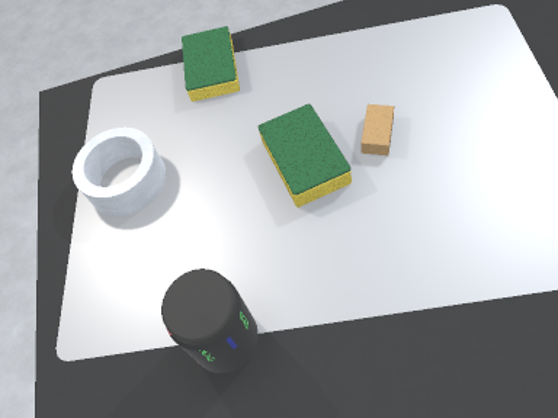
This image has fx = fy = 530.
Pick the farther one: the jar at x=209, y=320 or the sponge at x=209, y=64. sponge
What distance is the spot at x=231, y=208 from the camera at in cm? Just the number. 64.9
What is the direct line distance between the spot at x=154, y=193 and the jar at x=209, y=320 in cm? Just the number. 25.1
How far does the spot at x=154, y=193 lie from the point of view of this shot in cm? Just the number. 66.7
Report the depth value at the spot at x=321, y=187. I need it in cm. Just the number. 61.9
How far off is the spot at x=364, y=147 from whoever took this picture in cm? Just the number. 64.6
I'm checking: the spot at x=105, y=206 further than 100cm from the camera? No
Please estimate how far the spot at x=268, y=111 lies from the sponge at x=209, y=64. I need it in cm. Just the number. 11.1
